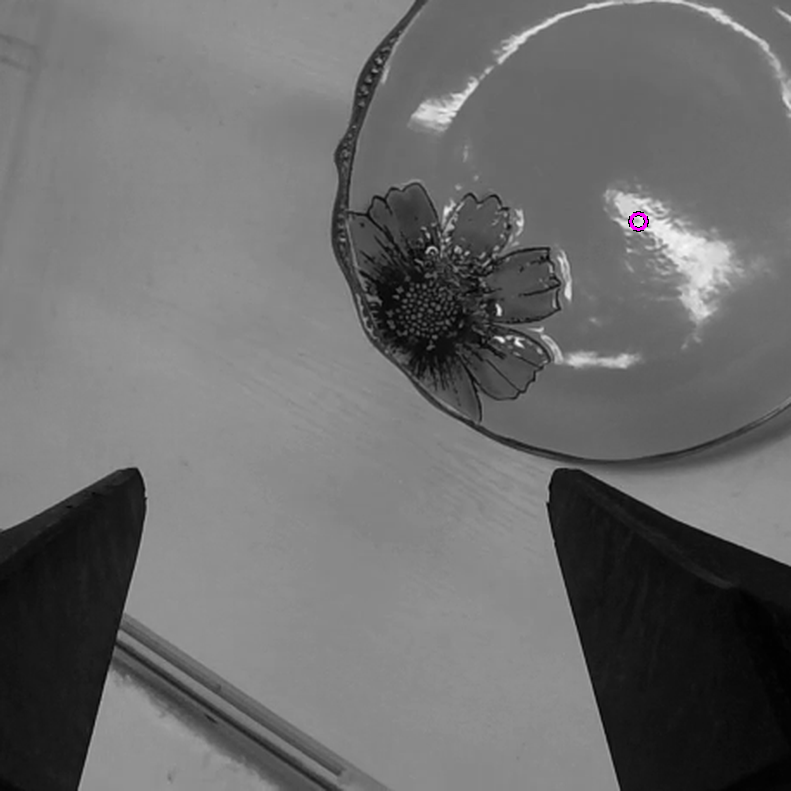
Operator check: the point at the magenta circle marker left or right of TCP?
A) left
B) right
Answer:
B)
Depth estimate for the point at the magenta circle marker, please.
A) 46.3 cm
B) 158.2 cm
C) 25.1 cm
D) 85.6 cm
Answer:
C)
